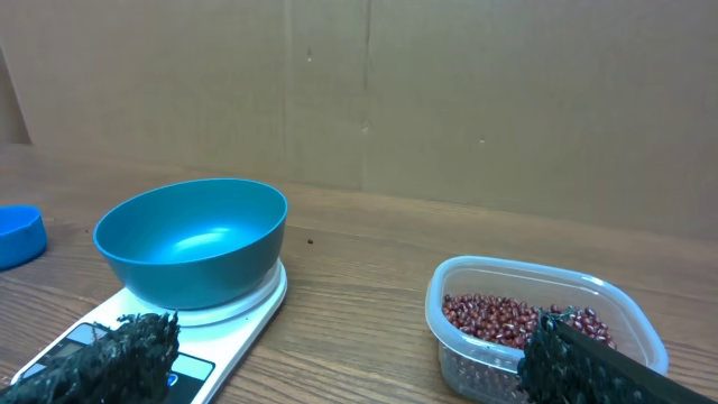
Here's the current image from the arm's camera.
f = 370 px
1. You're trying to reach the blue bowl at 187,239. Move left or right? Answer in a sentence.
Measured against the claw, the blue bowl at 187,239 lies left.
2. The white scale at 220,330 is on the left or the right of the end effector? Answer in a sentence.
To grasp the white scale at 220,330, the jaws have to slide left.
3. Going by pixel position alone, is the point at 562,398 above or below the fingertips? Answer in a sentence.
The point at 562,398 appears below the fingertips in the frame.
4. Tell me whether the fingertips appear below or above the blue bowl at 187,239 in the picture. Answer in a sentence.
The fingertips appear below the blue bowl at 187,239 in the picture.
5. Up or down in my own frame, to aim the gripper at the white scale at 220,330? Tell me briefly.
It's down.
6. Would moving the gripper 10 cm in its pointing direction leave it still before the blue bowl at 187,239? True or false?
True
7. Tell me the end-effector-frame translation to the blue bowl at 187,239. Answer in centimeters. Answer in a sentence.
Move 18.6 cm to the left, 13.3 cm down and 27.1 cm forward.
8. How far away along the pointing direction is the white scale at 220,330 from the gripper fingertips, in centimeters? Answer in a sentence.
The approach depth from the fingertips to the white scale at 220,330 is about 16.4 cm.
